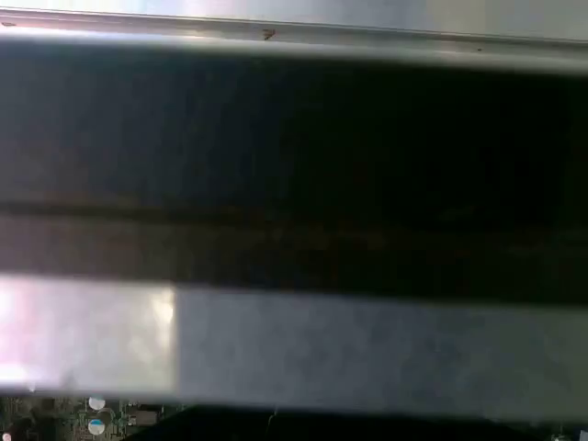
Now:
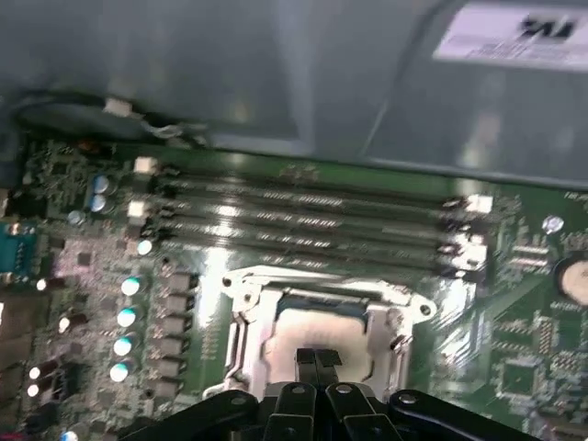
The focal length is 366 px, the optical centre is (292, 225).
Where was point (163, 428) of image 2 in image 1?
on the gripper
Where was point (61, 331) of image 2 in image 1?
out of view
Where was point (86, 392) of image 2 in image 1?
out of view
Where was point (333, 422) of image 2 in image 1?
on the gripper
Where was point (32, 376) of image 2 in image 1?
out of view
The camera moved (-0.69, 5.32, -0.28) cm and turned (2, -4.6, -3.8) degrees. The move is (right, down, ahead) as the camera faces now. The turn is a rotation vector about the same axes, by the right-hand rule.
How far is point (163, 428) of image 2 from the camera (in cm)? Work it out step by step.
Match in image 1: it moves with the camera, so can't triangulate
Depth by eye ≈ 9.2 cm
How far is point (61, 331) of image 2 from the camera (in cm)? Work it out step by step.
Match in image 1: out of view, so can't triangulate
Depth by eye ≈ 18.4 cm
